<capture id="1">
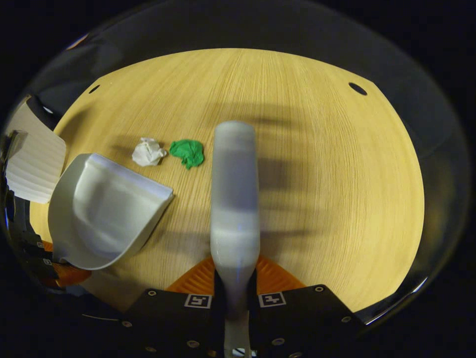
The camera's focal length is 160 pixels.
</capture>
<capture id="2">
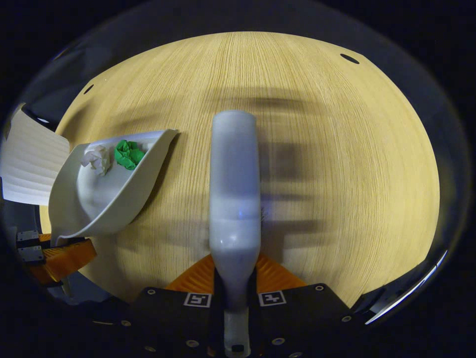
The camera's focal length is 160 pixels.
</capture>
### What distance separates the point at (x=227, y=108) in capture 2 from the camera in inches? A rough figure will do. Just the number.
7

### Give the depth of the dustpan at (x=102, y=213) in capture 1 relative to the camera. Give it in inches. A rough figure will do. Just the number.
6

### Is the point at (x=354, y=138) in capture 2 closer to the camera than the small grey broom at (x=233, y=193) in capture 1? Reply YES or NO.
NO

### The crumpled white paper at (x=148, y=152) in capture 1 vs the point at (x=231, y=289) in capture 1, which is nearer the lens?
point at (x=231, y=289) in capture 1

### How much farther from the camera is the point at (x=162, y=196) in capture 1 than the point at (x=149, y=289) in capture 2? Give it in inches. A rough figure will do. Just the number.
4

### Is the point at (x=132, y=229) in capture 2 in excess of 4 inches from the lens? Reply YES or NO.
YES

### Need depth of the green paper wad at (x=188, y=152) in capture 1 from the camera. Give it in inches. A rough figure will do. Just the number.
7

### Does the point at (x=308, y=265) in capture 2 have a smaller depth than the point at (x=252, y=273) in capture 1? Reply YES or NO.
NO

